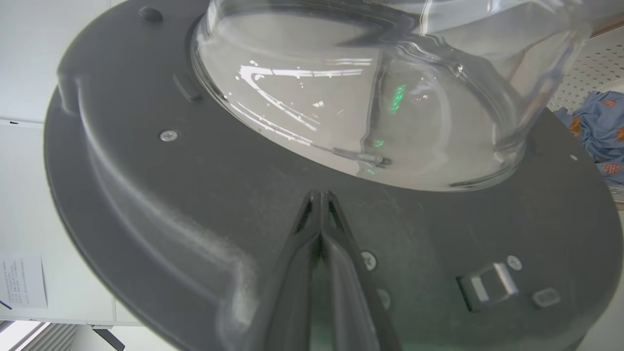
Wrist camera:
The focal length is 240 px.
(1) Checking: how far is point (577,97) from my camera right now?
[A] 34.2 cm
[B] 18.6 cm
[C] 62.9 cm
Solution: A
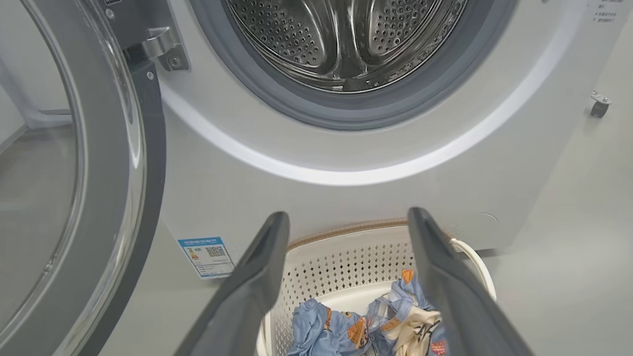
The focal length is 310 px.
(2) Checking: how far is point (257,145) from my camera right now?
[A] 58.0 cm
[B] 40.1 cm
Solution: B
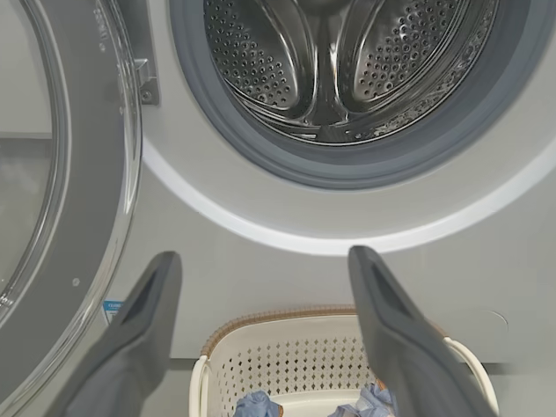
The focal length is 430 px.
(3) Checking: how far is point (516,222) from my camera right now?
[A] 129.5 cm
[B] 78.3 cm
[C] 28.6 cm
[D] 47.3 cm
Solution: D
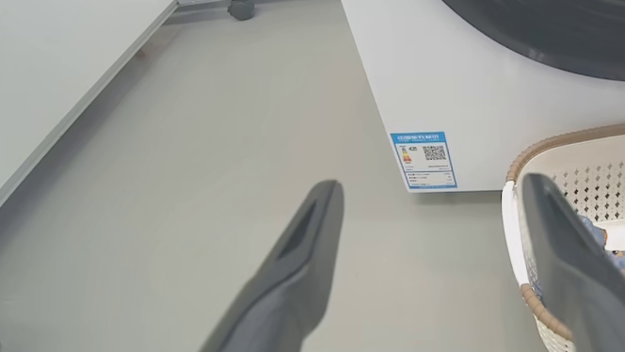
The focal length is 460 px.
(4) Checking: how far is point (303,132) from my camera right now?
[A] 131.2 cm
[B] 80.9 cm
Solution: B
